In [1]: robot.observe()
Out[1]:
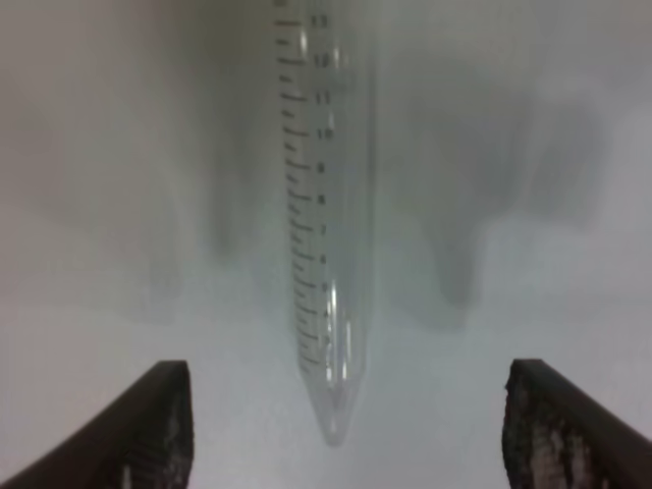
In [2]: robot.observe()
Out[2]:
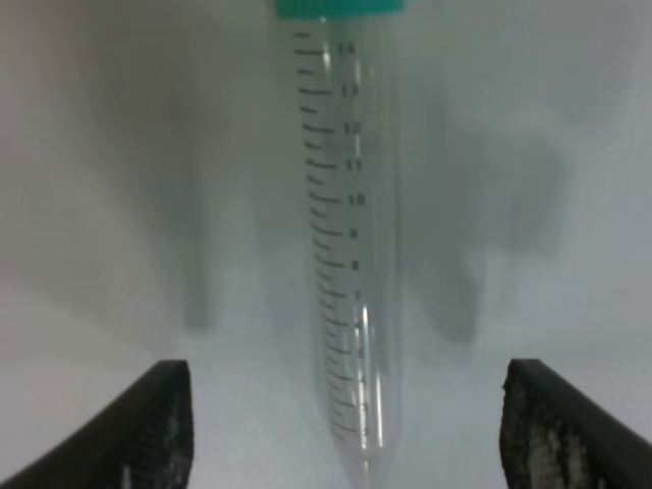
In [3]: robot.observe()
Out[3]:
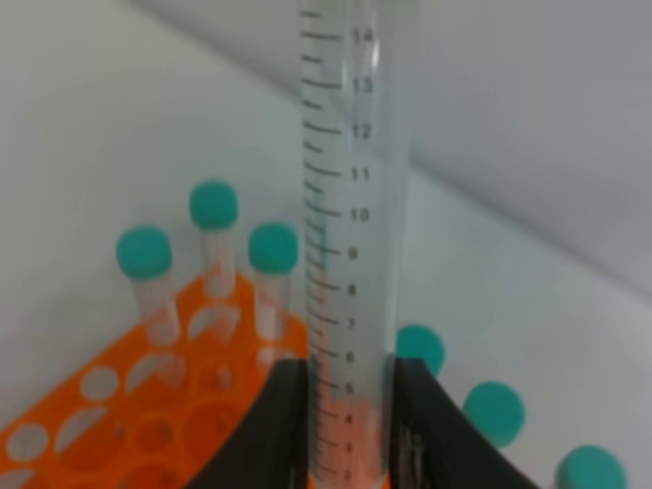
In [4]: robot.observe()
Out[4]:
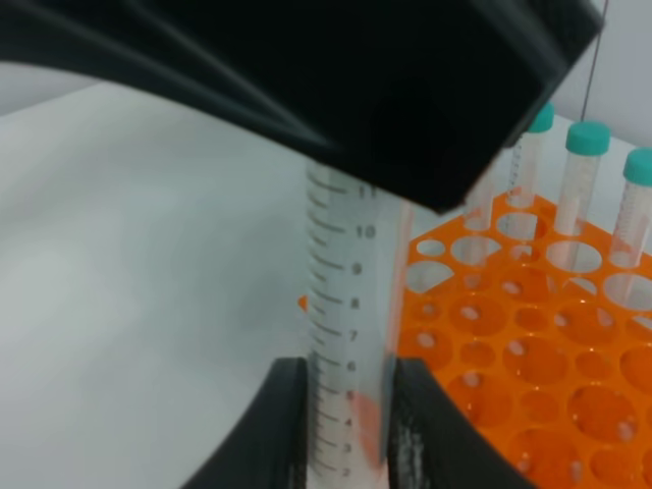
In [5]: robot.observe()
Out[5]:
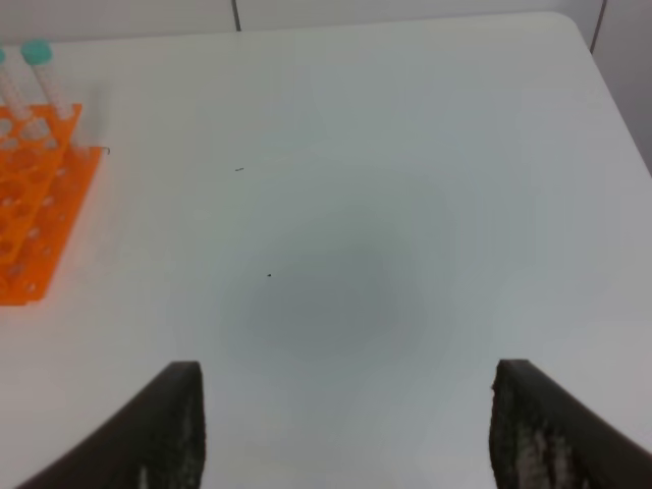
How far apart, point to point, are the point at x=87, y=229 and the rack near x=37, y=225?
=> Around 1.7in.
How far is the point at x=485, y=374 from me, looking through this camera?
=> Roughly 15.6in.
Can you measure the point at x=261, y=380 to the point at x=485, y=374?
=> ~5.7in
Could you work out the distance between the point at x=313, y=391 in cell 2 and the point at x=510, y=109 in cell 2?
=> Best guess: 3.1in.
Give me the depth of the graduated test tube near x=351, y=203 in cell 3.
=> It's roughly 3.6in from the lens.
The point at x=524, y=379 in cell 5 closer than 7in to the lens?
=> Yes
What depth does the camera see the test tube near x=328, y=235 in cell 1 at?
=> About 5.9in.
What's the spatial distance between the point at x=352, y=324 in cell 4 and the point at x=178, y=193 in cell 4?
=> It comes to 17.3in.
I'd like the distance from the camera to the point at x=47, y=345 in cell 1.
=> Around 6.4in.
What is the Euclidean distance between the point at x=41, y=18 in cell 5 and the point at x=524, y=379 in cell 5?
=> Looks like 28.0in.
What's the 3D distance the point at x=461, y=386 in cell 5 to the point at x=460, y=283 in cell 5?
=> Somewhere around 3.2in.
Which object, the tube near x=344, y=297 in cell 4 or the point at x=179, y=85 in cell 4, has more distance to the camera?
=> My answer is the tube near x=344, y=297 in cell 4.
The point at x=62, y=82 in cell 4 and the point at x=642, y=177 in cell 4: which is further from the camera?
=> It would be the point at x=62, y=82 in cell 4.
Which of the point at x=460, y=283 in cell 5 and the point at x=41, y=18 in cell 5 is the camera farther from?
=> The point at x=41, y=18 in cell 5, it's more distant.
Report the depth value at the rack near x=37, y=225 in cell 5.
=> 18.1in, roughly.
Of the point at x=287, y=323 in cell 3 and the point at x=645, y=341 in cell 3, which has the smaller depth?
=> Looks like the point at x=287, y=323 in cell 3.
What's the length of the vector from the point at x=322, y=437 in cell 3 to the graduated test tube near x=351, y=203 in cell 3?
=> Approximately 1.7in.
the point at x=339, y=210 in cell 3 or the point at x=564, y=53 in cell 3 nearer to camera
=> The point at x=339, y=210 in cell 3 is closer to the camera.
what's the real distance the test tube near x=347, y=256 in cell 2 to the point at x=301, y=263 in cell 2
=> Best guess: 0.4in.
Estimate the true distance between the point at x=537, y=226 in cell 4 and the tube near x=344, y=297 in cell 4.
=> Approximately 11.9in.
